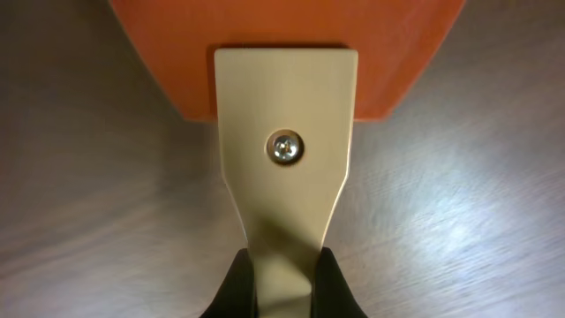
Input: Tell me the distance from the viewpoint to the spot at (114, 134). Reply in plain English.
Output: About 15.4 cm.
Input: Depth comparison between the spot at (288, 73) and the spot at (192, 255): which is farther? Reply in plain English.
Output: The spot at (192, 255) is the more distant one.
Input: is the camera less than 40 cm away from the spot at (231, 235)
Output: Yes
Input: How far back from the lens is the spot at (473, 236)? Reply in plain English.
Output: Around 17.3 cm.
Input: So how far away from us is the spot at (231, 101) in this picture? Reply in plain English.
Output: I'd estimate 7.0 cm.
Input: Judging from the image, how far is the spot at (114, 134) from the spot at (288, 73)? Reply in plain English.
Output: Somewhere around 12.6 cm.
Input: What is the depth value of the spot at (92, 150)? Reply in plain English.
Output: Around 15.7 cm.
